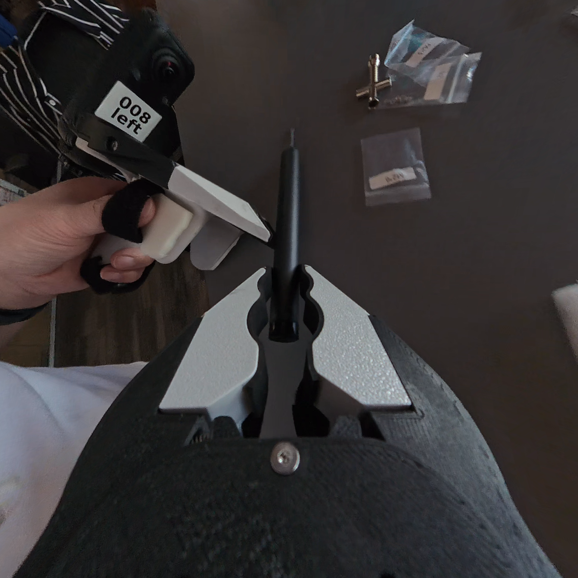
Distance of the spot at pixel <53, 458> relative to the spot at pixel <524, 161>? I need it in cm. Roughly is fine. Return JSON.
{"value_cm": 37}
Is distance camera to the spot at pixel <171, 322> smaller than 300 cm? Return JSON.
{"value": true}
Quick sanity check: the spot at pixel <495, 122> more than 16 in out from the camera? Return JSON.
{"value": false}
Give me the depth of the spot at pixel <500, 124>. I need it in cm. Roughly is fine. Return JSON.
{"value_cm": 16}
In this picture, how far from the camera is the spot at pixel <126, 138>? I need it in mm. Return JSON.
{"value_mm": 134}
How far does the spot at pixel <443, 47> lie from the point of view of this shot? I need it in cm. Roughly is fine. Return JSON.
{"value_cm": 19}
